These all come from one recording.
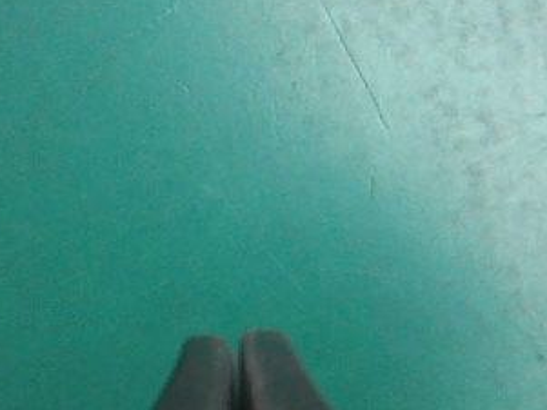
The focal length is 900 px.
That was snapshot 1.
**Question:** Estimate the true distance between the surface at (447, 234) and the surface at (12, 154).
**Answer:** 12.8 cm

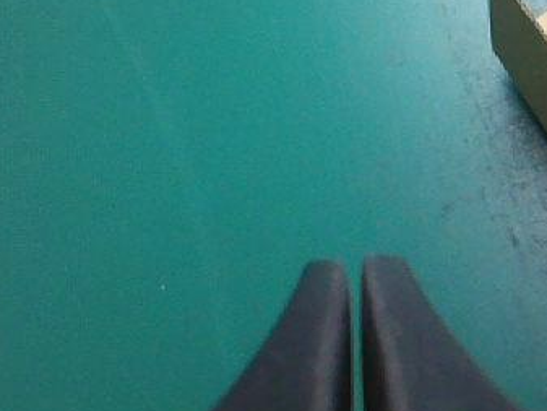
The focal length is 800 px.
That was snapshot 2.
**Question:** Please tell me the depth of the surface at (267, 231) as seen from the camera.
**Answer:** 40.4 cm

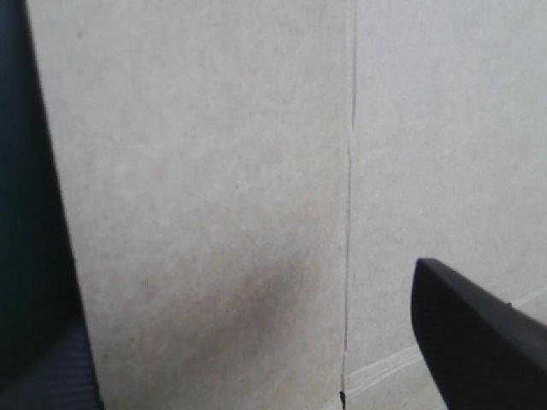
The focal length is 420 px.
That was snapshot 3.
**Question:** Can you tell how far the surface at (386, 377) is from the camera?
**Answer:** 20.3 cm

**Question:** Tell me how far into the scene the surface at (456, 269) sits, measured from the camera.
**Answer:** 20.9 cm

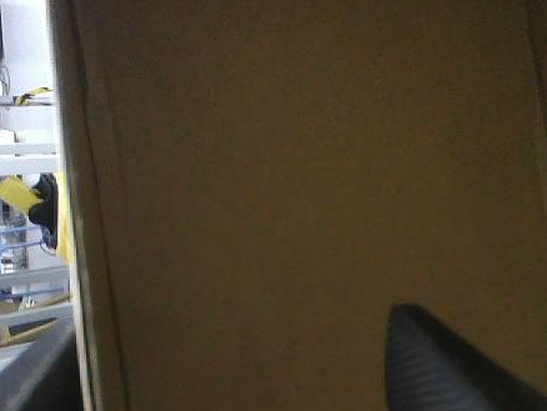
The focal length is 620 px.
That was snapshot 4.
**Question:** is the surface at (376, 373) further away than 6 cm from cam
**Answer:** Yep

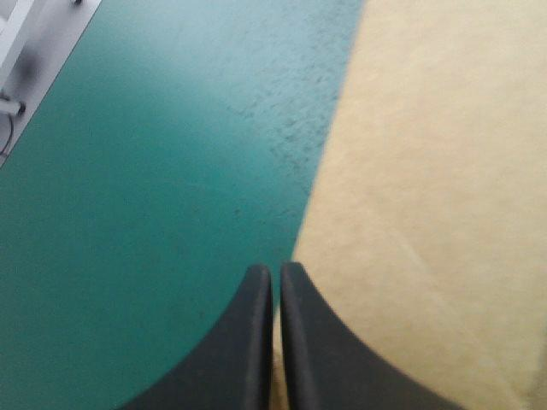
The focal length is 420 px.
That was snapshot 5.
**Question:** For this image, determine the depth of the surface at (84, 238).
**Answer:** 50.8 cm

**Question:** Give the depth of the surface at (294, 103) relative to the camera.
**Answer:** 40.8 cm

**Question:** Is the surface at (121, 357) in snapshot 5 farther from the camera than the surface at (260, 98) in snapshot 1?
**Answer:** Yep

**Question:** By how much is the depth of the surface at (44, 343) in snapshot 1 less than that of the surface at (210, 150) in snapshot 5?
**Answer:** 18.0 cm

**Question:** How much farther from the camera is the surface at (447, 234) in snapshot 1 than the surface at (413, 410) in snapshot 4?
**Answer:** 14.2 cm

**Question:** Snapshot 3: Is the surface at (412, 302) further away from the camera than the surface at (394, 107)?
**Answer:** Nope

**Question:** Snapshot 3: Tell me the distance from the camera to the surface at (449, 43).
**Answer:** 16.8 cm

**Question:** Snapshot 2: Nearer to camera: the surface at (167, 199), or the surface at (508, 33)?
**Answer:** The surface at (508, 33)

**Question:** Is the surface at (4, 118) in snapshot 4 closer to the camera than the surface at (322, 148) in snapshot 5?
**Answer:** Nope

